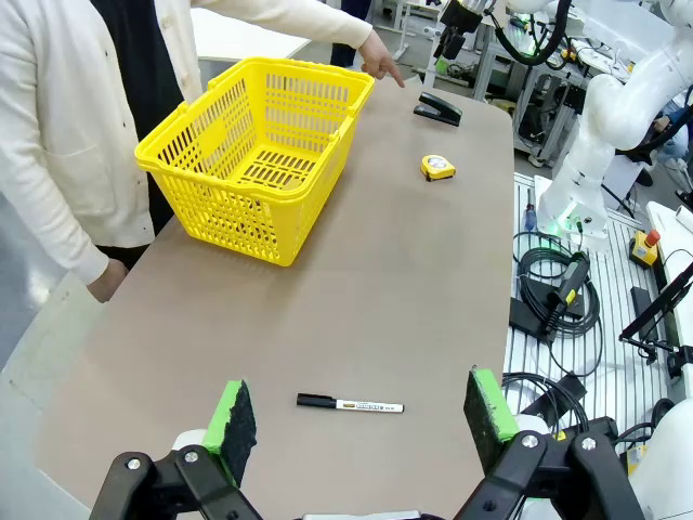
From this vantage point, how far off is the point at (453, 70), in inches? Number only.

112.4

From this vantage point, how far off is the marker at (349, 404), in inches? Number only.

18.8

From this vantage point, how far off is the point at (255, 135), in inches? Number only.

29.5

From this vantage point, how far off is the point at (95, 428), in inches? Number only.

16.5

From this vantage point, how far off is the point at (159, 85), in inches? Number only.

23.1

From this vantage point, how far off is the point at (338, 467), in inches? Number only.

17.0

